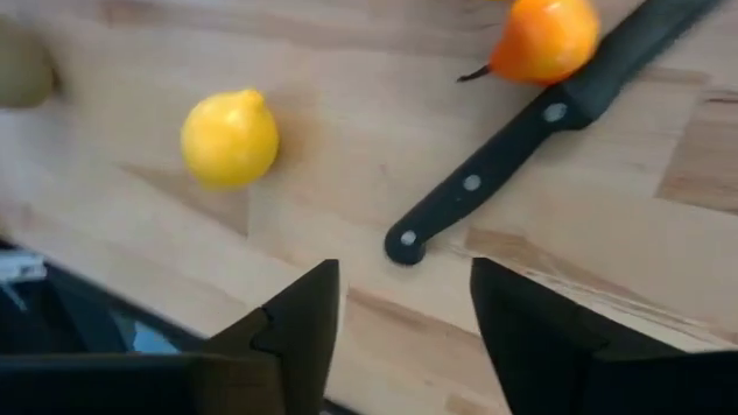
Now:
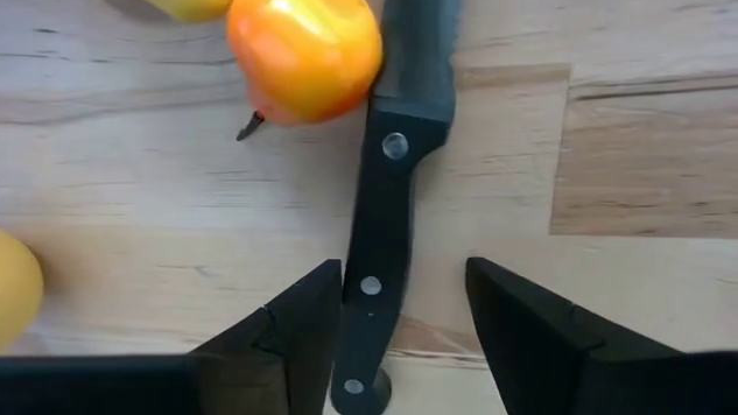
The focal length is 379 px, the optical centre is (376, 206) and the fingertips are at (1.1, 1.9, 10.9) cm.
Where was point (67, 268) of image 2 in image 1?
[292, 146]
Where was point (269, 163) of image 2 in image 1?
[471, 101]
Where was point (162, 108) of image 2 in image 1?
[420, 53]
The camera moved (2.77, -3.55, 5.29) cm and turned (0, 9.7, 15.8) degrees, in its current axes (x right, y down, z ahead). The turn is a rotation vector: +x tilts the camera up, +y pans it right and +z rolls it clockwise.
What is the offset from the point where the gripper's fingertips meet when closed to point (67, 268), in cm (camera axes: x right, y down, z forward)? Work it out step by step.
Match in image 1: (292, 146)
Lens distortion: small
Without the rotation = (292, 146) rotated by (0, -9.7, -15.8) degrees = (208, 178)
Parallax in x = 208 - 67 = 141 px
Pixels from centre = 208 - 376 = -168 px
Depth = (focal length * move right - pixels from centre * move ahead) / parallax = (379 * 2.77 - (-168) * 5.29) / 141 = (1049.83 - (-888.72)) / 141 = 1938.55 / 141 = 13.7 cm
Right of the camera: about -11.4 cm
Down from the camera: about 2.3 cm
From the fingertips = (right, down, depth) - fingertips = (-11.4, 2.3, 13.7) - (1.1, 1.9, 10.9) = (-12.5, 0.4, 2.8) cm
Would the fingertips close on that exact spot? no
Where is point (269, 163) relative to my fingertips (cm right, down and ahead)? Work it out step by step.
Match in image 1: (471, 101)
Lens distortion: small
Without the rotation = (471, 101) rotated by (0, -9.7, -15.8) degrees = (375, 90)
Parallax in x = 375 - 269 = 106 px
Pixels from centre = 375 - 376 = -1 px
Depth = (focal length * move right - pixels from centre * move ahead) / parallax = (379 * 2.77 - (-1) * 5.29) / 106 = (1049.83 - (-5.29)) / 106 = 1055.12 / 106 = 10.0 cm
Right of the camera = (x - centre x) * depth / focal length = (269 - 376) * 10.0 / 379 = -2.8 cm
Down from the camera = (y - centre y) * depth / focal length = (163 - 206) * 10.0 / 379 = -1.1 cm
From the fingertips = (right, down, depth) - fingertips = (-2.8, -1.1, 10.0) - (1.1, 1.9, 10.9) = (-3.9, -3.0, -0.9) cm
Would the fingertips close on that exact spot? no
